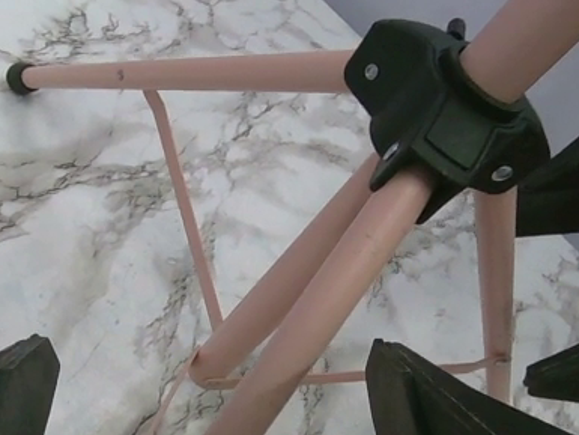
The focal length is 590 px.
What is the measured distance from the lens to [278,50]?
61.0 cm

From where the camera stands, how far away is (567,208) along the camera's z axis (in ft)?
0.902

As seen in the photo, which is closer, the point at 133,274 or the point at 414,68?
the point at 414,68

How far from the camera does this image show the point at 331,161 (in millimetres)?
528

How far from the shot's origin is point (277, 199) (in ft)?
1.519

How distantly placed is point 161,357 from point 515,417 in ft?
0.864

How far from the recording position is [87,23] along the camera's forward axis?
0.477 meters

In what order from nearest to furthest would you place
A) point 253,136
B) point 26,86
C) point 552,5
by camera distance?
point 552,5
point 26,86
point 253,136

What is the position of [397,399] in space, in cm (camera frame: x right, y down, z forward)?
(2.3, 3.9, 12.6)

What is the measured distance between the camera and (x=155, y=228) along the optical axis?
1.262 ft

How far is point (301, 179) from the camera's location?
49.2 centimetres

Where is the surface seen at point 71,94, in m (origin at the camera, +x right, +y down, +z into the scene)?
(-0.156, -0.088, 0.420)

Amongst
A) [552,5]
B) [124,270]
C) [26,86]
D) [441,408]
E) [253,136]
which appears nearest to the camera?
[441,408]

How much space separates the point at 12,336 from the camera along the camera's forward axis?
292mm

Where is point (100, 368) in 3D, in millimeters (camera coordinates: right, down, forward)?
(-103, 81, 306)

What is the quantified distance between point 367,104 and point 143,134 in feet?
0.957

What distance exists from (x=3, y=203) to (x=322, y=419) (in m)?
0.233

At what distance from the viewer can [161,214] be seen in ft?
1.293

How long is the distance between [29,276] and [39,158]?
0.293 ft

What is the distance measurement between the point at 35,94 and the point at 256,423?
337mm

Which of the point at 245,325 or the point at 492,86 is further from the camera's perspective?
the point at 245,325

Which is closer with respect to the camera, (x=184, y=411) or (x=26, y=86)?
(x=184, y=411)

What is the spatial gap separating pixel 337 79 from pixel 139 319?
0.203 metres
